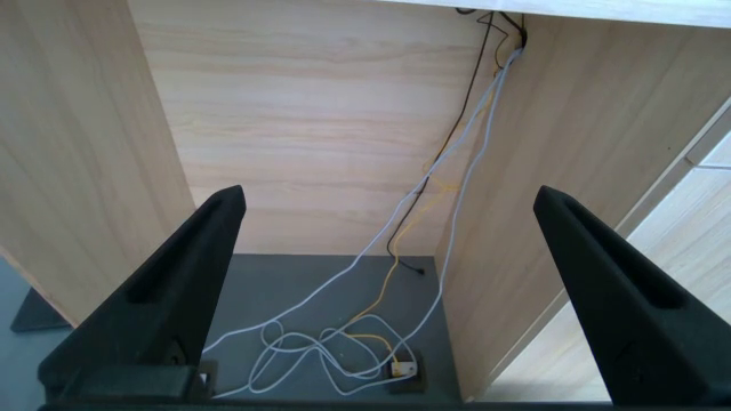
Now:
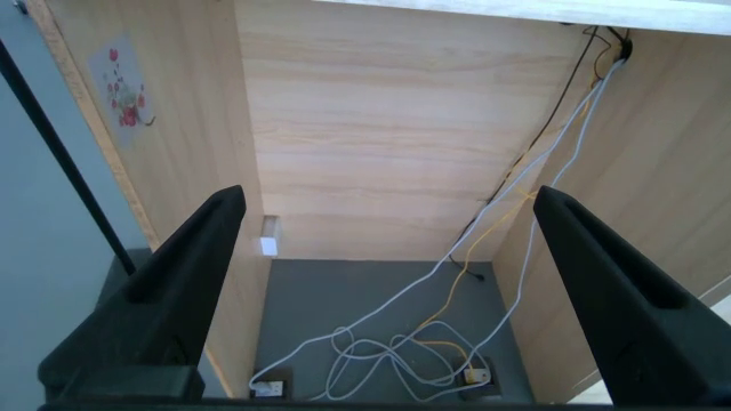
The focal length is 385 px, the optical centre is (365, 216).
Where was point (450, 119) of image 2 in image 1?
[363, 110]
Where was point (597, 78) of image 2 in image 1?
[498, 67]
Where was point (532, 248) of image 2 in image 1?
[456, 240]
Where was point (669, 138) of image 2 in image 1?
[550, 125]
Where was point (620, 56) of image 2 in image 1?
[520, 45]
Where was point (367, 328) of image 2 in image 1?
[296, 321]
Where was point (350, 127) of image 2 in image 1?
[264, 118]
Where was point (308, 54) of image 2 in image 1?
[208, 45]
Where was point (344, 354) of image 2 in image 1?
[271, 347]
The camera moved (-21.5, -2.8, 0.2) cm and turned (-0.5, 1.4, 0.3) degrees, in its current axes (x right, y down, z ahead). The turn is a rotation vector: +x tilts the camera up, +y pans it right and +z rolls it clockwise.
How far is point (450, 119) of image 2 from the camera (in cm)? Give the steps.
In image 1: (363, 110)
Lens distortion: small
Corrected for the turn = (363, 110) rotated by (0.5, -1.4, -0.3) degrees = (353, 106)
Shift in x = 353 - 450 = -97 px
Pixels from centre = 353 - 365 = -12 px
Depth = (focal length · move right - pixels from centre · move ahead) / shift = (385 · (-21.5) - (-12) · 0.2) / (-97) = (-8277.5 - (-2.4)) / (-97) = -8275.1 / (-97) = 85.3 cm
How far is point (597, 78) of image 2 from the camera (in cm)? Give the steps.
In image 1: (498, 67)
Lens distortion: small
Corrected for the turn = (498, 67) rotated by (0.5, -1.4, -0.3) degrees = (487, 64)
Shift in x = 487 - 597 = -110 px
Pixels from centre = 487 - 365 = 122 px
Depth = (focal length · move right - pixels from centre · move ahead) / shift = (385 · (-21.5) - 122 · 0.2) / (-110) = (-8277.5 - 24.4) / (-110) = -8301.9 / (-110) = 75.5 cm
